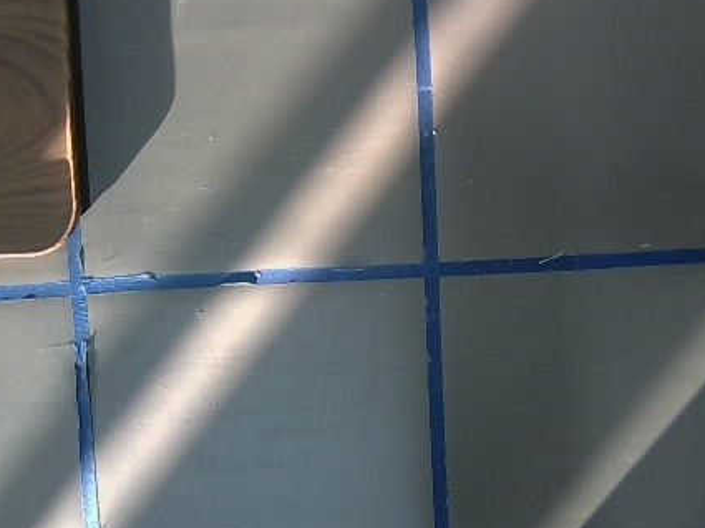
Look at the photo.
Input: Checking: how far is the spot at (100, 407) from my camera right now? Answer in a sentence.
Output: The camera is separated from the spot at (100, 407) by 53.2 cm.
Input: Estimate how far from the lens the spot at (548, 200) is. Answer in a sentence.
Output: The distance from the camera to the spot at (548, 200) comes out to 51.9 cm.
Input: Depth of the spot at (153, 180) from the viewer? Answer in a sentence.
Output: The z-distance from the camera to the spot at (153, 180) is 52.9 cm.
Input: From where this photo was taken, how far away is the spot at (29, 178)? Answer in a sentence.
Output: The z-distance from the camera to the spot at (29, 178) is 52.6 cm.
Input: Estimate the distance from the camera to the spot at (546, 455). Answer in a sentence.
Output: The distance between the lens and the spot at (546, 455) is 52.1 cm.
Input: Estimate the distance from the camera to the spot at (637, 364). Answer in a sentence.
Output: Seen from the camera, the spot at (637, 364) lies at a depth of 51.8 cm.
Input: What's the distance from my viewpoint to the spot at (68, 286)? Answer in a sentence.
Output: The estimated depth of the spot at (68, 286) from the camera is 53.1 cm.
